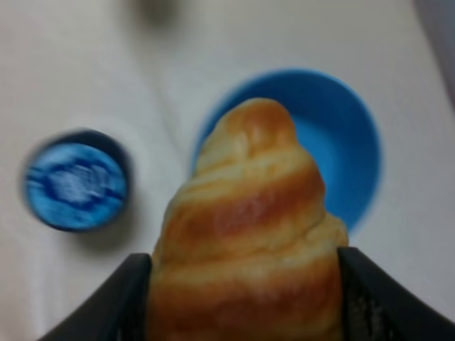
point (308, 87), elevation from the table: 2.6 centimeters
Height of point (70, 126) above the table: 0.0 centimeters
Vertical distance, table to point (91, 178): 8.1 centimeters
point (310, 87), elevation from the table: 2.7 centimeters
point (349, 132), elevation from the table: 2.8 centimeters
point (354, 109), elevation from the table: 4.0 centimeters
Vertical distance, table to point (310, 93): 2.3 centimeters
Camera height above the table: 29.1 centimeters
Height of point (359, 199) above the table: 4.0 centimeters
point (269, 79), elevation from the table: 3.2 centimeters
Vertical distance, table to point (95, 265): 0.0 centimeters
